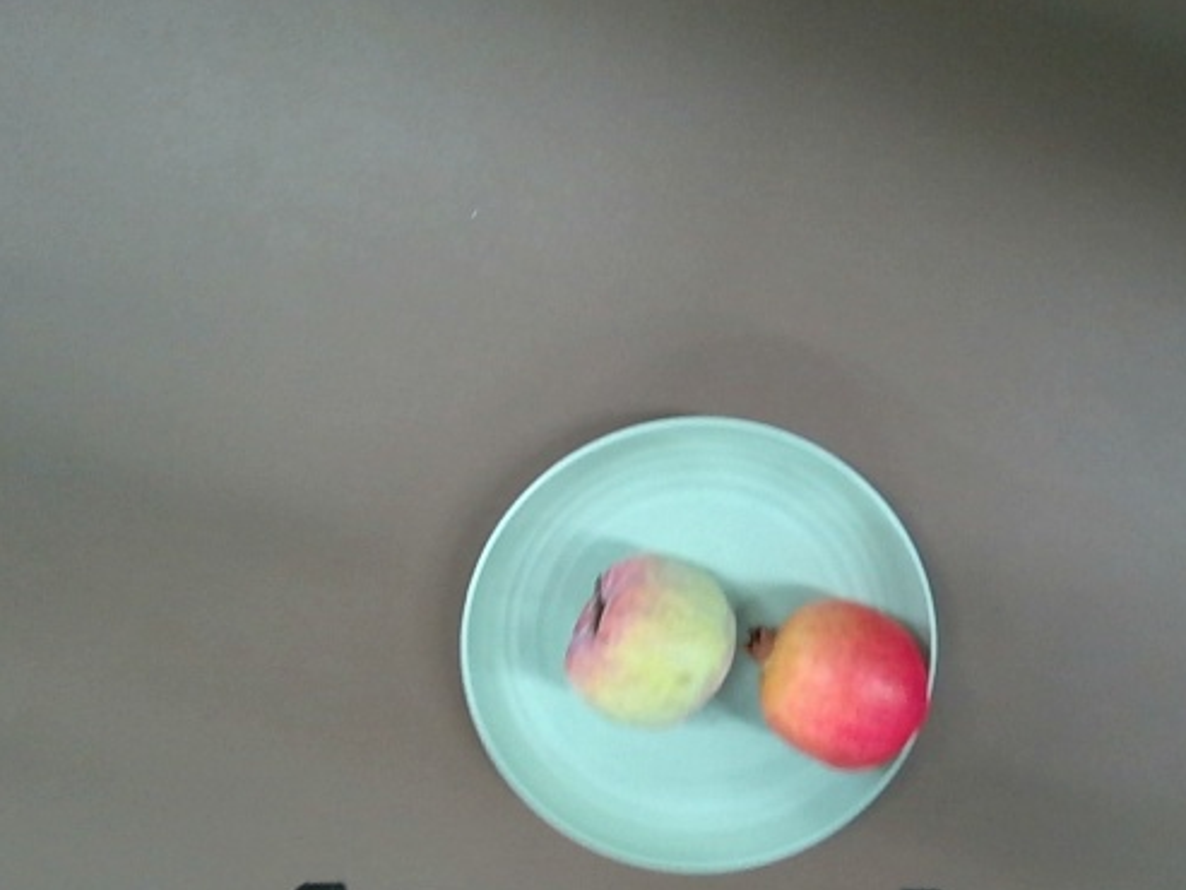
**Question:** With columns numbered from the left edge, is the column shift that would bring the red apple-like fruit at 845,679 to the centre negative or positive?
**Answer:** negative

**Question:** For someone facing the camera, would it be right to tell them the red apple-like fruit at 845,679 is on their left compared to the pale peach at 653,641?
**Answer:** yes

